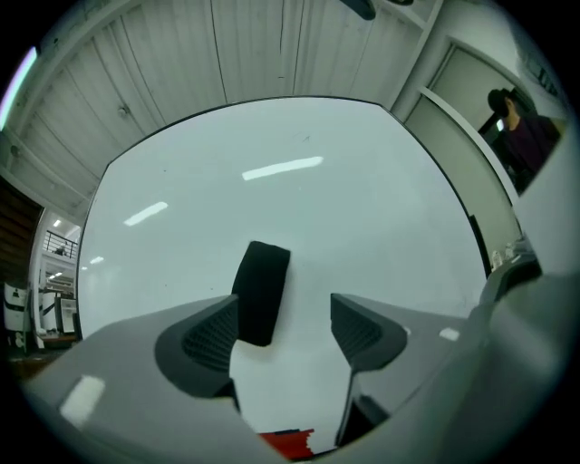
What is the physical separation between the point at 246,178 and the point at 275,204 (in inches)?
2.76

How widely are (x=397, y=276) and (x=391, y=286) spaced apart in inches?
0.75

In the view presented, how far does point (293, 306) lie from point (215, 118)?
17.59 inches

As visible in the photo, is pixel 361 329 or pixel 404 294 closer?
pixel 361 329

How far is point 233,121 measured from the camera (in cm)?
26.2

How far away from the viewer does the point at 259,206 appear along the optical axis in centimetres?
19.6

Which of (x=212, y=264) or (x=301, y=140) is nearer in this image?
(x=212, y=264)

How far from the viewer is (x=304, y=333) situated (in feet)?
0.470

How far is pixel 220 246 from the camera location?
172mm

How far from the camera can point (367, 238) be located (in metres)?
0.190

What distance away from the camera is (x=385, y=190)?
0.730ft

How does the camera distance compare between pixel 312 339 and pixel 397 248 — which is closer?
pixel 312 339

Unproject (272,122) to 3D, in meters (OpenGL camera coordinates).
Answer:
(-0.041, 0.248, -0.264)

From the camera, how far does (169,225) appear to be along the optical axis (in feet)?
0.579

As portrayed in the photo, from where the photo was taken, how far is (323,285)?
0.165 m

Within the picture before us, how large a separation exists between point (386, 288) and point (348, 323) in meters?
0.150

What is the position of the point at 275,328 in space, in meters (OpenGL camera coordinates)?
(-0.017, -0.119, -0.144)

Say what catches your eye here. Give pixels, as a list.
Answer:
- eraser [262, 293]
